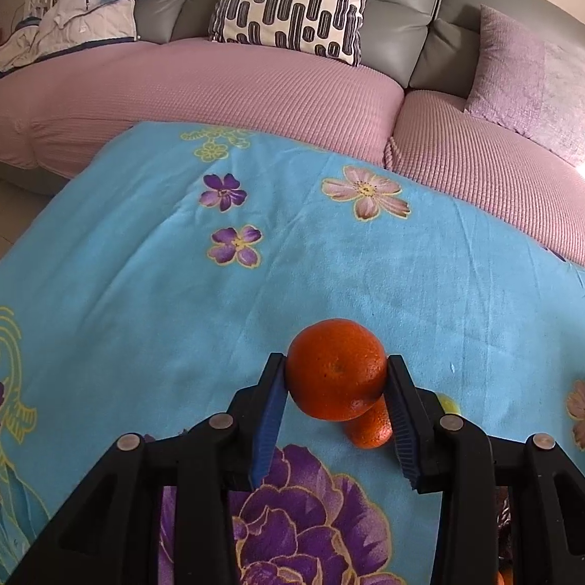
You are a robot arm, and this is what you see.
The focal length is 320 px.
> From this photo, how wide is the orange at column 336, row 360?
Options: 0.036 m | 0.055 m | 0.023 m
0.036 m
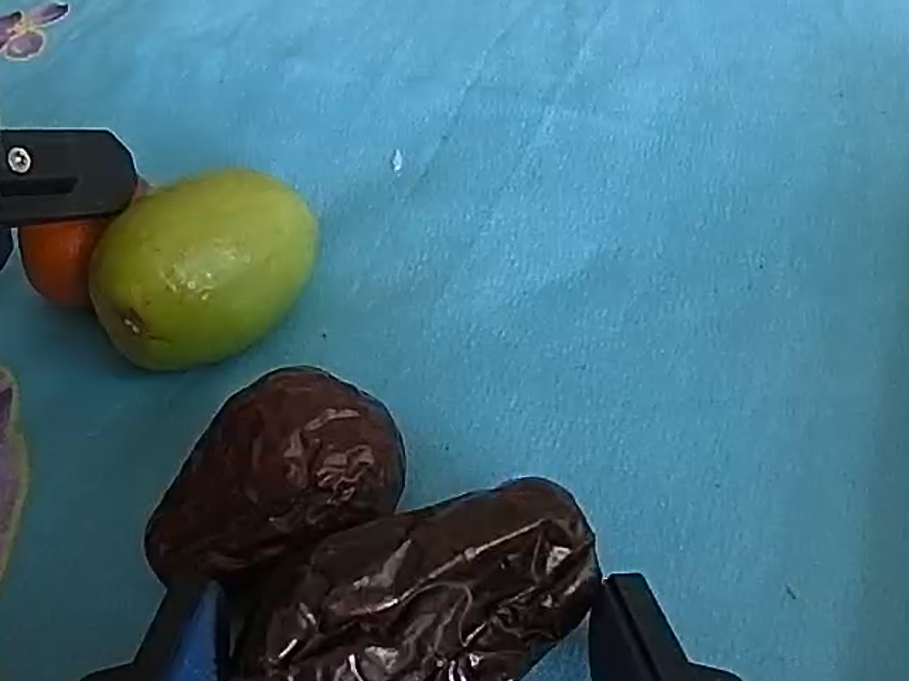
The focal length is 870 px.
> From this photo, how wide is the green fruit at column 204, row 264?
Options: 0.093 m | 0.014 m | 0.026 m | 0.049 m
0.049 m
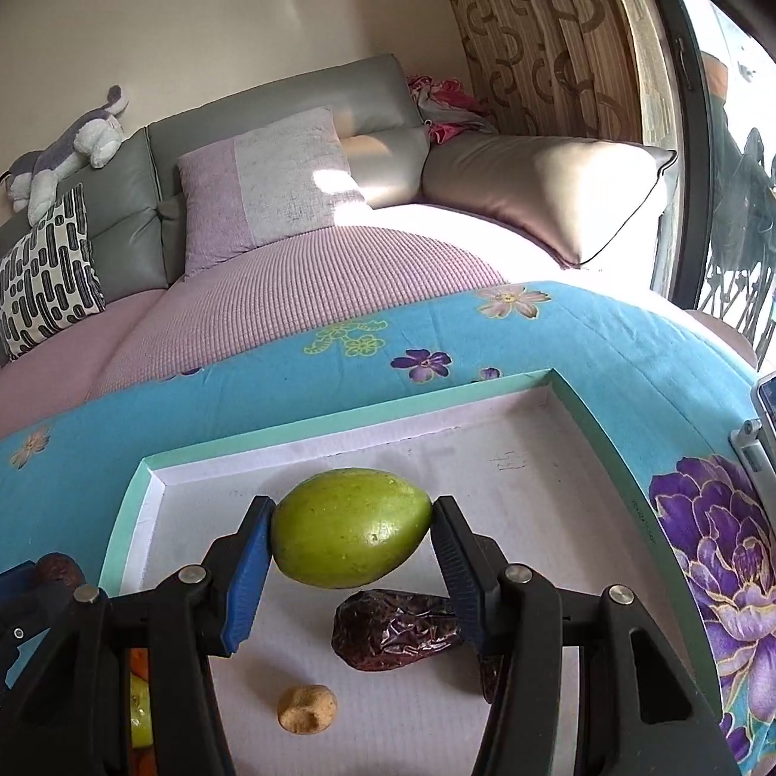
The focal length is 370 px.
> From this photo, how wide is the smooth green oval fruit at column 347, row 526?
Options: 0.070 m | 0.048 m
0.048 m
